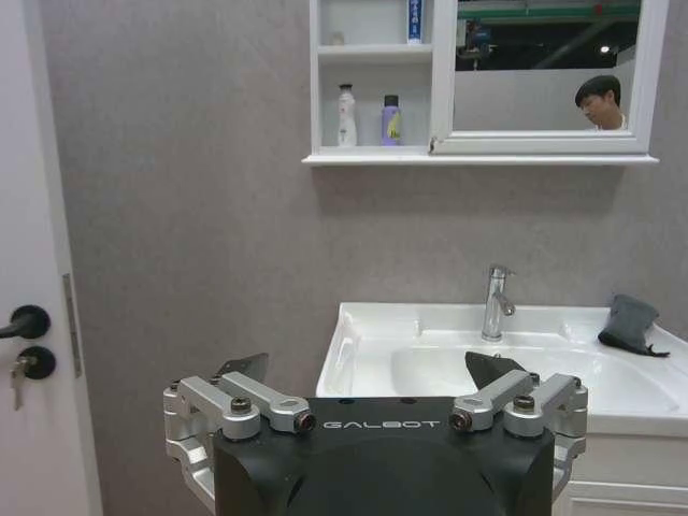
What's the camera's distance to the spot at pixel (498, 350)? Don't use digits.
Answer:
thirty-seven inches
